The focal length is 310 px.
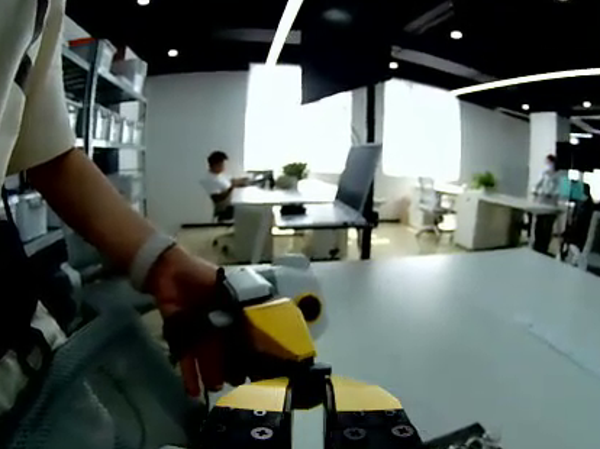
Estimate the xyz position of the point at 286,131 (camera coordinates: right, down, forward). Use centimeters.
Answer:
(-20.6, -140.3, 446.6)

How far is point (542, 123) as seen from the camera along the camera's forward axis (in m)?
4.71

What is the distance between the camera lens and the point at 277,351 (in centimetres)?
12.9

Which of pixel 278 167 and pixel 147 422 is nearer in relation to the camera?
pixel 147 422

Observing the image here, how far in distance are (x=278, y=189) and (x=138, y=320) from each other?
3068mm

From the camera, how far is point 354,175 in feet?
3.54

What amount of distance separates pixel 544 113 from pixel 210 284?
721.4cm

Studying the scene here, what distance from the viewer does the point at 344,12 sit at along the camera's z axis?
95.7cm

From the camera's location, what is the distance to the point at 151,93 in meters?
3.92

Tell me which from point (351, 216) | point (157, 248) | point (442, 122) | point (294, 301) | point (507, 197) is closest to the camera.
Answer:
point (294, 301)

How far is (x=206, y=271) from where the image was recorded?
270 mm

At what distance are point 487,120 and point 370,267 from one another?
6093 mm

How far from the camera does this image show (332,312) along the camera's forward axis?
57.7 cm

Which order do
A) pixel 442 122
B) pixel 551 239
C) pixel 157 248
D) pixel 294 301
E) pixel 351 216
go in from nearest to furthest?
pixel 294 301, pixel 157 248, pixel 351 216, pixel 551 239, pixel 442 122

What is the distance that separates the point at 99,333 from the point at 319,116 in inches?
184.36

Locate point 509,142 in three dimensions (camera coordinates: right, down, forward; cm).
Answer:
(449.0, -179.7, 534.0)

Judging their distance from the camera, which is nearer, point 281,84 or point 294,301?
point 294,301

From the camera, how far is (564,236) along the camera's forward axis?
10.694ft

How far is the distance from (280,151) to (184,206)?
5.354 ft

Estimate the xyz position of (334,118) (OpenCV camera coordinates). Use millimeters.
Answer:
(529, -1665, 4582)

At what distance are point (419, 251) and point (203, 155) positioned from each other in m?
3.27

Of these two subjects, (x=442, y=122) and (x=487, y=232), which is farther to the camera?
(x=442, y=122)

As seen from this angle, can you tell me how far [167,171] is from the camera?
4.15 m
